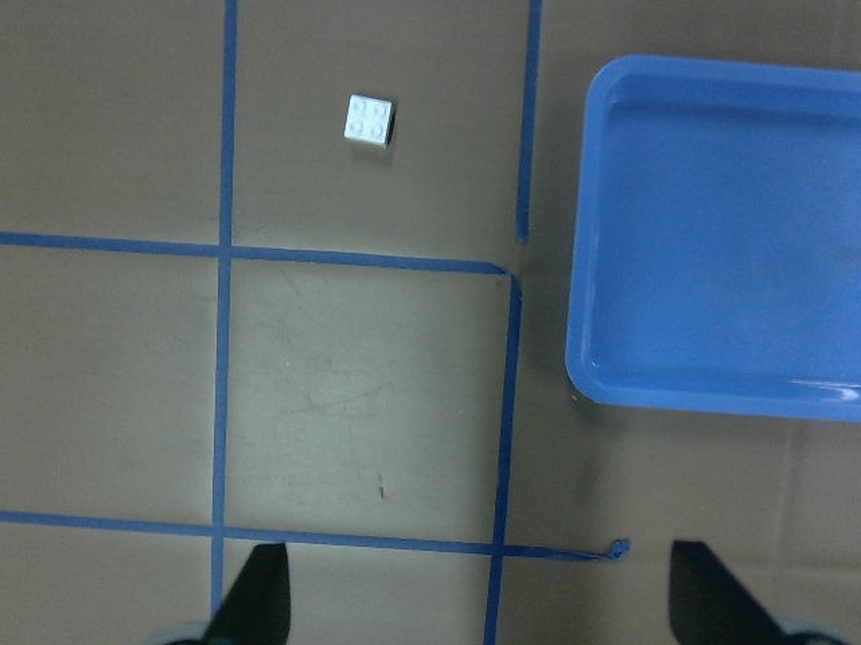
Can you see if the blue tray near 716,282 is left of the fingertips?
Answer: no
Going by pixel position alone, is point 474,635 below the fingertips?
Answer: yes
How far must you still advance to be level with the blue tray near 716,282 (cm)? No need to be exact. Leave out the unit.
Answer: 35
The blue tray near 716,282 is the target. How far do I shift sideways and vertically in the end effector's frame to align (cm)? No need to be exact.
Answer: 22 to the right and 5 up
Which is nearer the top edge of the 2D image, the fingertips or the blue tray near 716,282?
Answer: the blue tray near 716,282
